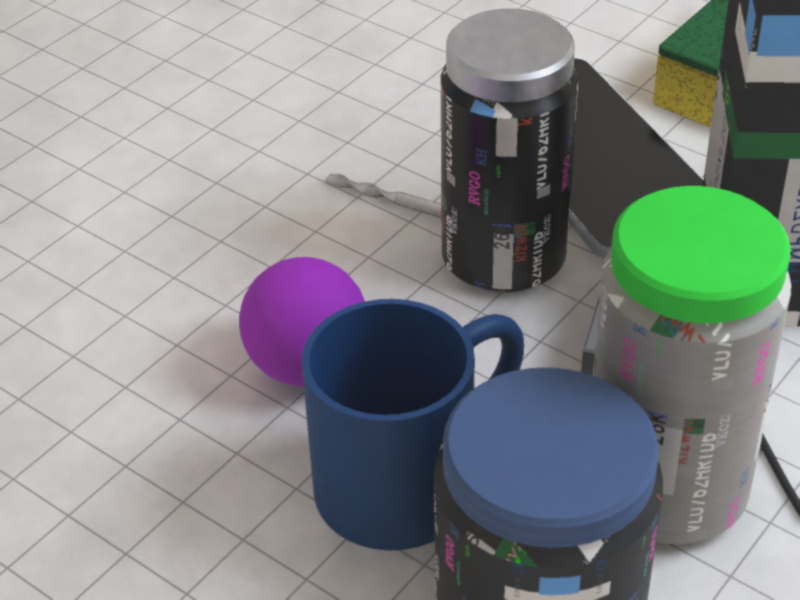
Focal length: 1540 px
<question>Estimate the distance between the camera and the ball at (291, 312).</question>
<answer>About 67.0 cm</answer>
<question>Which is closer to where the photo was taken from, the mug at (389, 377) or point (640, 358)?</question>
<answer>Point (640, 358)</answer>
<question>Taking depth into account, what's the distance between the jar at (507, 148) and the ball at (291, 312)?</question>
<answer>About 12.1 cm</answer>
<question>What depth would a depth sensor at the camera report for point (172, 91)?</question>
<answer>About 88.6 cm</answer>
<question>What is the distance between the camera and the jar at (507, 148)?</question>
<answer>About 68.7 cm</answer>
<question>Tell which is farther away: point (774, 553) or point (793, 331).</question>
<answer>Point (793, 331)</answer>
